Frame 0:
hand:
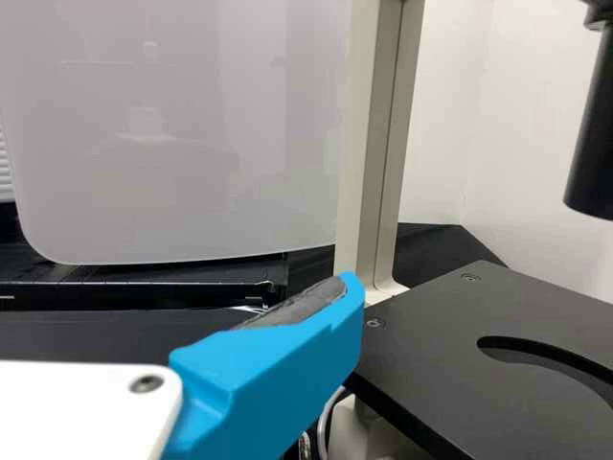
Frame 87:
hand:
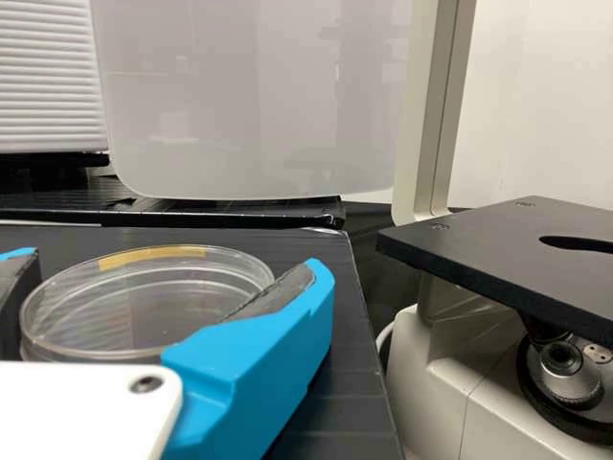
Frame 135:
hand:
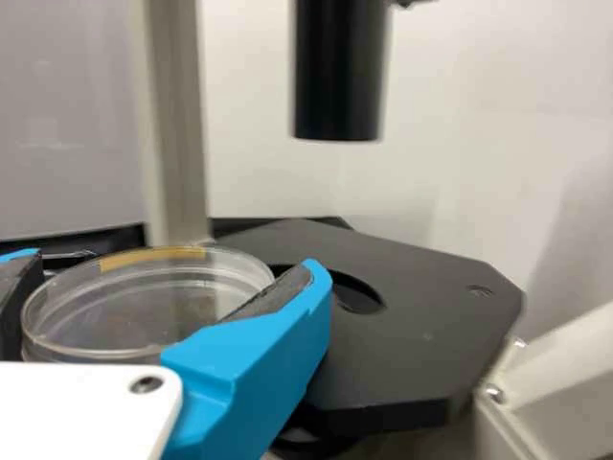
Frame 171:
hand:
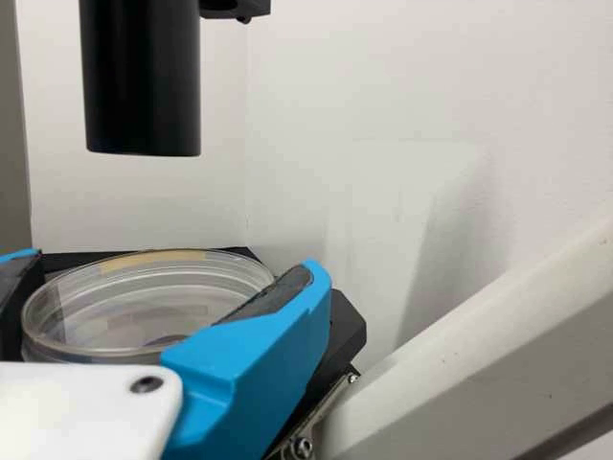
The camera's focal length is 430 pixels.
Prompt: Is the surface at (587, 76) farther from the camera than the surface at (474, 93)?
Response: No

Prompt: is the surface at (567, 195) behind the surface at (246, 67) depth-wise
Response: No

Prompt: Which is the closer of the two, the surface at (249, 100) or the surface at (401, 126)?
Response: The surface at (401, 126)

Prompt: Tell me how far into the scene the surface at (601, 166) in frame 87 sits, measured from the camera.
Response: Approximately 66 centimeters

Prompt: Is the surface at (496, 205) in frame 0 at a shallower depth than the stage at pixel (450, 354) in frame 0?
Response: No

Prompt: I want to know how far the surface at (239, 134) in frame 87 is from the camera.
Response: Approximately 40 centimeters

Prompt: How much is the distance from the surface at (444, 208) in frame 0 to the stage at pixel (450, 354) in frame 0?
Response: Approximately 86 centimeters

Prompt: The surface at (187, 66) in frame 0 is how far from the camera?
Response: Approximately 34 centimeters

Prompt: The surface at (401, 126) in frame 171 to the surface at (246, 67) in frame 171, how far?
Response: Approximately 67 centimeters

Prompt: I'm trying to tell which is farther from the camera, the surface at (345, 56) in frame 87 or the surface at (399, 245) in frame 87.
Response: The surface at (345, 56) in frame 87

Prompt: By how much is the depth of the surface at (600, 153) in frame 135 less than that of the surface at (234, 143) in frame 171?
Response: 68 centimeters

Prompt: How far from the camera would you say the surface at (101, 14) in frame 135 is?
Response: Approximately 36 centimeters

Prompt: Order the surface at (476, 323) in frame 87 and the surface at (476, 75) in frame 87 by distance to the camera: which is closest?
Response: The surface at (476, 323) in frame 87

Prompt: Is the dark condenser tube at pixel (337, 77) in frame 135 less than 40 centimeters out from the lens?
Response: Yes

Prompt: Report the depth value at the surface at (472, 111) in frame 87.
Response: Approximately 99 centimeters

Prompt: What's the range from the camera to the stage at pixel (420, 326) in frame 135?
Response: Approximately 19 centimeters

